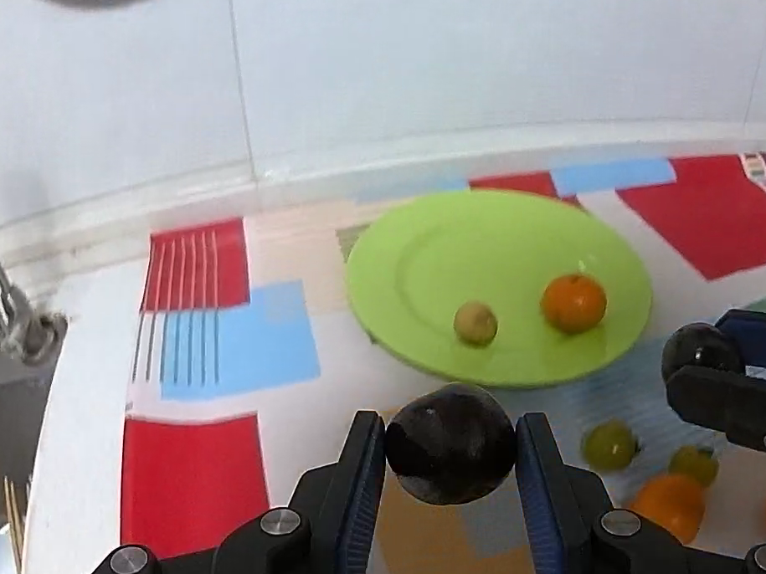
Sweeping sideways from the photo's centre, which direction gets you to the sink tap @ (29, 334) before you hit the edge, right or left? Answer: left
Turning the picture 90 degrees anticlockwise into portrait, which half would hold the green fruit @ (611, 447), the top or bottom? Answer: top
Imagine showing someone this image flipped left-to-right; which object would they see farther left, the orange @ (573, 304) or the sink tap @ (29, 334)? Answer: the orange
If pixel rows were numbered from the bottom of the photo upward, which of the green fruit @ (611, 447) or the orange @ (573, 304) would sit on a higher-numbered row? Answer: the orange
